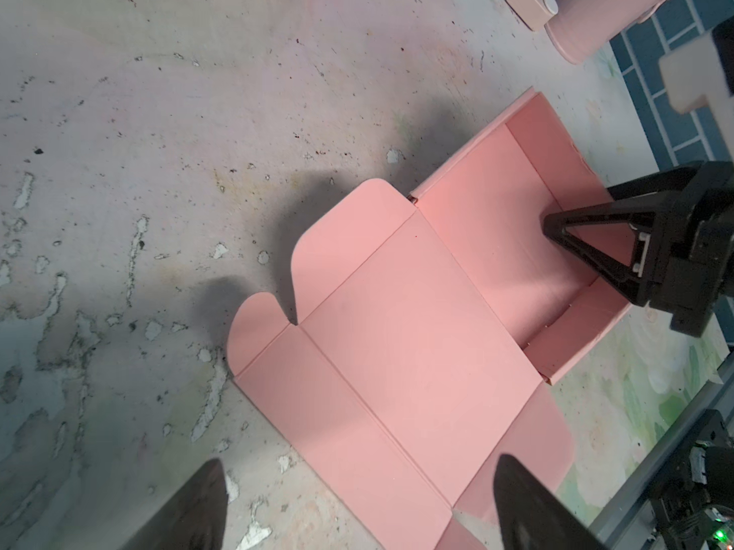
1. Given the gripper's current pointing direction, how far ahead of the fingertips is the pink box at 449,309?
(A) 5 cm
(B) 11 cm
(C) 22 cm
B
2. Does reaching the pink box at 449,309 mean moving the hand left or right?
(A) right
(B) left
A
